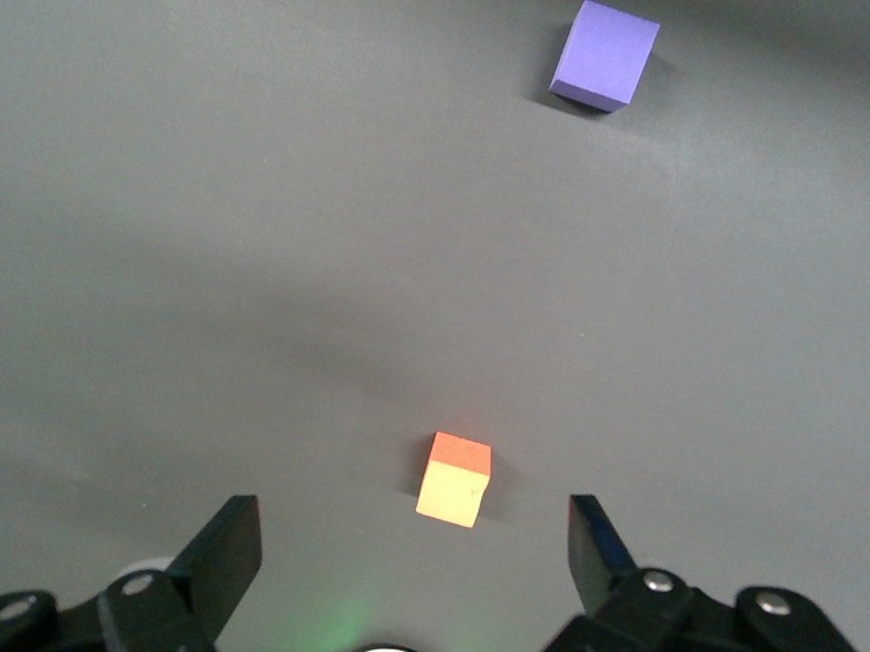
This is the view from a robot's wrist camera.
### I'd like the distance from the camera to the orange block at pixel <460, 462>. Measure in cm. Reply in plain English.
The image puts the orange block at pixel <460, 462> at a depth of 52 centimetres.

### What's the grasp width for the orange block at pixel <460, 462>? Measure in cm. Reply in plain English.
From the image, the width of the orange block at pixel <460, 462> is estimated at 6 centimetres.

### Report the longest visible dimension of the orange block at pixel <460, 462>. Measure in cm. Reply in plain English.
Measured end to end, the orange block at pixel <460, 462> is approximately 8 centimetres.

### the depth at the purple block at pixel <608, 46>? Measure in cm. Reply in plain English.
In camera coordinates, the purple block at pixel <608, 46> has a depth of 41 centimetres.

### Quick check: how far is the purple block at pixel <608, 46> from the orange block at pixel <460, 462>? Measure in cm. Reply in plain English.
A straight line from the purple block at pixel <608, 46> to the orange block at pixel <460, 462> would be 39 centimetres long.

